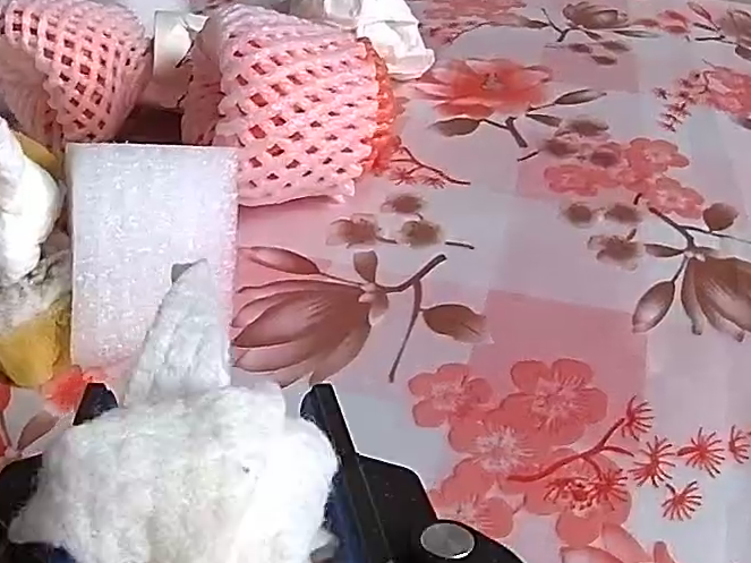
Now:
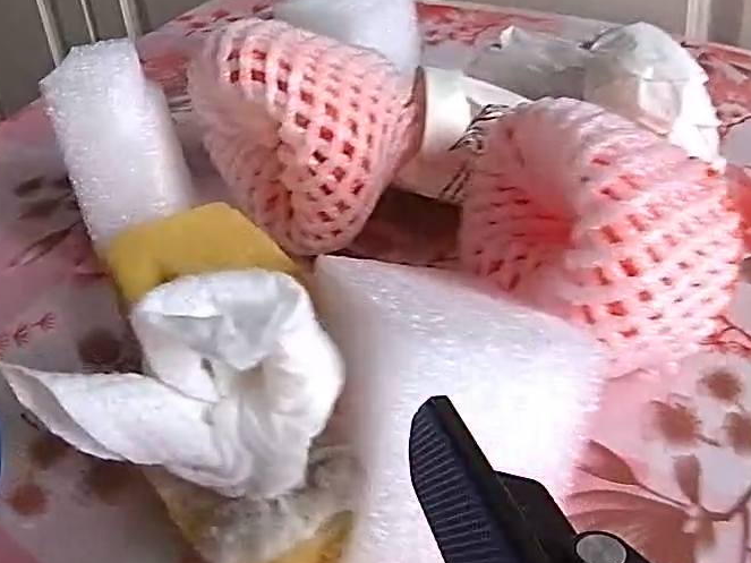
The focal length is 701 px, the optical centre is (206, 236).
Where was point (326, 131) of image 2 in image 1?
[66, 58]
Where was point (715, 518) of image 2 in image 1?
[388, 290]
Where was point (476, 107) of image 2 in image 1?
[193, 32]
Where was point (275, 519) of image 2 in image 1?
[21, 298]
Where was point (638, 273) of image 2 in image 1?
[267, 104]
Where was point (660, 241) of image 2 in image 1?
[285, 81]
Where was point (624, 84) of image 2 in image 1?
out of view
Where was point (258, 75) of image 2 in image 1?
[17, 26]
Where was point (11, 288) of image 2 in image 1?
out of view
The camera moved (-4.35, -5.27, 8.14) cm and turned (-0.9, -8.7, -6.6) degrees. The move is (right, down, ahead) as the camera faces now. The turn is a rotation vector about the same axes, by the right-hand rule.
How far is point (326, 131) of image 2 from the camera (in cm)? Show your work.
Same point in image 1: (66, 58)
Lens distortion: small
Corrected for the turn = (66, 58) rotated by (0.9, 8.7, 6.6) degrees = (195, 41)
Shift in x = 195 − 326 = -131 px
Pixels from centre = 195 − 206 = -11 px
Depth = (focal length × move right − pixels from centre × move ahead) ÷ shift = (701 × (-4.35) − (-11) × 8.14) ÷ (-131) = (-3049.35 − (-89.54)) ÷ (-131) = -2959.81 ÷ (-131) = 22.6 cm
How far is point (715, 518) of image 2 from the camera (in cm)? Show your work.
Same point in image 1: (388, 290)
Lens distortion: too large to triangulate
Depth by eye ≈ 14.1 cm
